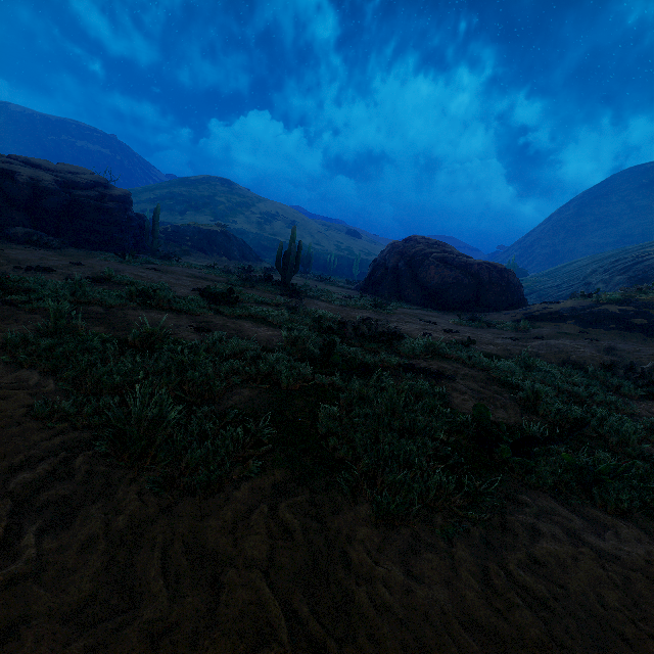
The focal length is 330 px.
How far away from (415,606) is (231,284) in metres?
13.1

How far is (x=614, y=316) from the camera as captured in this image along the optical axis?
13625 mm

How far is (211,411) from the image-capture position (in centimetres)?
300

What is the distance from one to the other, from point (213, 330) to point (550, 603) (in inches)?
224

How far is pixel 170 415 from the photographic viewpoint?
2.35m

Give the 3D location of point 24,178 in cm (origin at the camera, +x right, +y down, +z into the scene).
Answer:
(-1536, -754, 1658)

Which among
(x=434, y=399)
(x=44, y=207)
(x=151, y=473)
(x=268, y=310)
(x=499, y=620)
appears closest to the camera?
(x=499, y=620)

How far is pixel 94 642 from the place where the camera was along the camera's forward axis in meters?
1.23

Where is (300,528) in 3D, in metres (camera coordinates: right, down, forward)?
(-0.15, 1.19, 1.92)

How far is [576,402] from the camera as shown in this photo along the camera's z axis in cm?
560

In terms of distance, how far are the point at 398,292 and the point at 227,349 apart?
18465 mm

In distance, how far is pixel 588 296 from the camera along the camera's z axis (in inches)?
644

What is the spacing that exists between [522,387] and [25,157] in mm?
29029

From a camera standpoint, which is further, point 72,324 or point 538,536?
point 72,324

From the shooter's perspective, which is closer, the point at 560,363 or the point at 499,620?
the point at 499,620

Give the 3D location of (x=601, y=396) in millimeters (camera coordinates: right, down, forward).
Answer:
(4766, 1216, 5680)

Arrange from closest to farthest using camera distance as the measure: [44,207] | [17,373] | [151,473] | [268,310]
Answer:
[151,473] < [17,373] < [268,310] < [44,207]

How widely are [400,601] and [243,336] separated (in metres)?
4.98

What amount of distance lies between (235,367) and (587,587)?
3.51 meters

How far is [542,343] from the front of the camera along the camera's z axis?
11.0 meters

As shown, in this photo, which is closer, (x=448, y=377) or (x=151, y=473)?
(x=151, y=473)

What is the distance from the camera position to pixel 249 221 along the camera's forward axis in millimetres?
68875

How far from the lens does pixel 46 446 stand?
2229 mm
